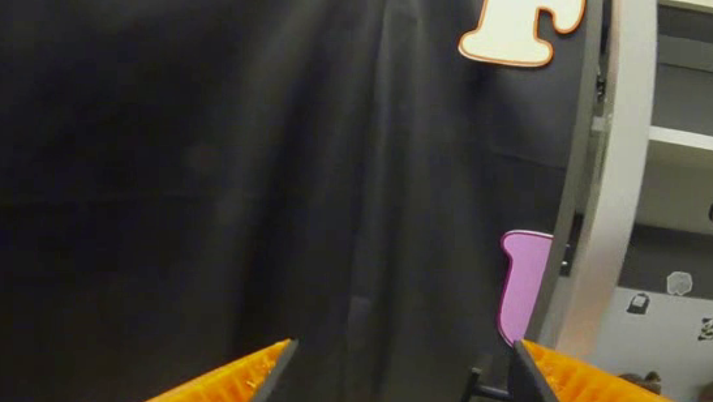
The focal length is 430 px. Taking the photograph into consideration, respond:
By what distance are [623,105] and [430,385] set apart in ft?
3.02

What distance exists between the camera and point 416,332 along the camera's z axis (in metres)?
0.88

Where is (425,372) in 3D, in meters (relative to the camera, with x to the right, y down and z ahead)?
(0.146, 0.451, 0.877)

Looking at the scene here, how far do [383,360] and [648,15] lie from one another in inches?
37.84

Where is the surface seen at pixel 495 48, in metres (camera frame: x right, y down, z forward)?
(0.266, -0.332, 0.723)

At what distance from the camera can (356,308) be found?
0.93m

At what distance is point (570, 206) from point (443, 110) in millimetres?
414

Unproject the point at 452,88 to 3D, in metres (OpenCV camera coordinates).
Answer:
(0.190, -0.254, 0.785)

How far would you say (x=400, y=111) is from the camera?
841 millimetres

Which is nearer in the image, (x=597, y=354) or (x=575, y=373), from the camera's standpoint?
(x=575, y=373)

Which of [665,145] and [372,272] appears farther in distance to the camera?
[372,272]

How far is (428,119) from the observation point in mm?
816

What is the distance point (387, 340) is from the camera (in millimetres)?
913

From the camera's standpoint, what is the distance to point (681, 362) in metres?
0.50

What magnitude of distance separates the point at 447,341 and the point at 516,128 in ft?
1.73

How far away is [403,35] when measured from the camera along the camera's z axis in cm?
81.4

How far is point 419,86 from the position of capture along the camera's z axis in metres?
0.82

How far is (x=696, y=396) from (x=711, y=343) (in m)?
0.13

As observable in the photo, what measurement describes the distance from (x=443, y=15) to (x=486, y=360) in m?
0.84

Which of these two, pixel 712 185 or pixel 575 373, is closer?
pixel 575 373

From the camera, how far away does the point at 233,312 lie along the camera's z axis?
64.3 cm

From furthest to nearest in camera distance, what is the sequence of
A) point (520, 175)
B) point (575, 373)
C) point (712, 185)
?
1. point (520, 175)
2. point (712, 185)
3. point (575, 373)

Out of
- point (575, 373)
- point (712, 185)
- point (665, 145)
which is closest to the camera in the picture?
point (575, 373)
